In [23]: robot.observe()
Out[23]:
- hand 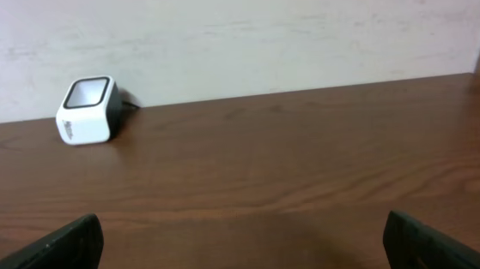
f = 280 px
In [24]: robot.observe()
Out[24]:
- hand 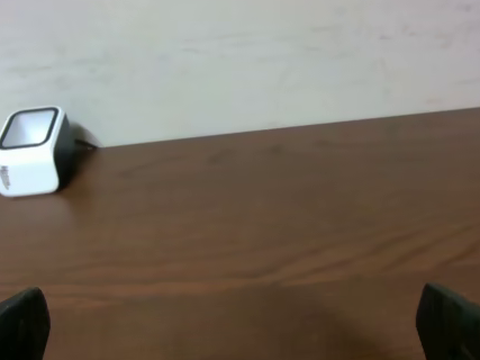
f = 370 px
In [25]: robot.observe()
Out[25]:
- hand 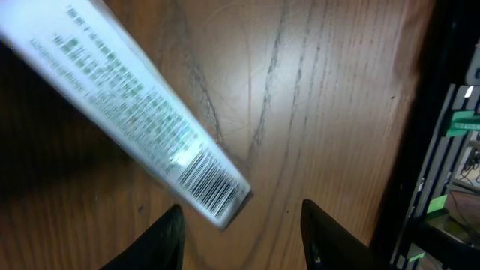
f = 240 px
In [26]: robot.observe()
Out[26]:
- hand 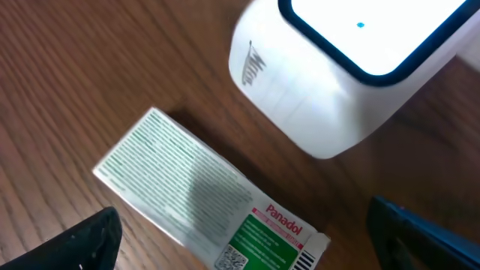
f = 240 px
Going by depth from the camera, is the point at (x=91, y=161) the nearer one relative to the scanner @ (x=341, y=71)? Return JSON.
{"estimate": false}
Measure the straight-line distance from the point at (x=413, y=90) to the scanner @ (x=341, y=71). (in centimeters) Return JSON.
{"estimate_cm": 3.1}
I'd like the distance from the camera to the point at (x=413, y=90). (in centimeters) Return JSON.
{"estimate_cm": 10.3}
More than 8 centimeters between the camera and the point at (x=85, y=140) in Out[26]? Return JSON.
{"estimate": true}
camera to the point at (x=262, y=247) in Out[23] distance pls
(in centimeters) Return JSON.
{"estimate_cm": 27.3}
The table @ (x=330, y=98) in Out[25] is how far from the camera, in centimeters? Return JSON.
{"estimate_cm": 17.0}
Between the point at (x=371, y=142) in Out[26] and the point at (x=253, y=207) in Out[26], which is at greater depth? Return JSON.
{"estimate": "point at (x=371, y=142) in Out[26]"}
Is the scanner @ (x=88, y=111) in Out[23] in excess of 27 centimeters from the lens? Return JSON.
{"estimate": true}
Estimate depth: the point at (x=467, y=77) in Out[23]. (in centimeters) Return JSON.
{"estimate_cm": 58.7}
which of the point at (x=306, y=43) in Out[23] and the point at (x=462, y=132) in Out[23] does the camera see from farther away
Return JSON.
{"estimate": "point at (x=306, y=43) in Out[23]"}
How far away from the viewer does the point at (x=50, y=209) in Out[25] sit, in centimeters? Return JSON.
{"estimate_cm": 12.4}
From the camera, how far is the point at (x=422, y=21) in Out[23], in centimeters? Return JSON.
{"estimate_cm": 54.9}
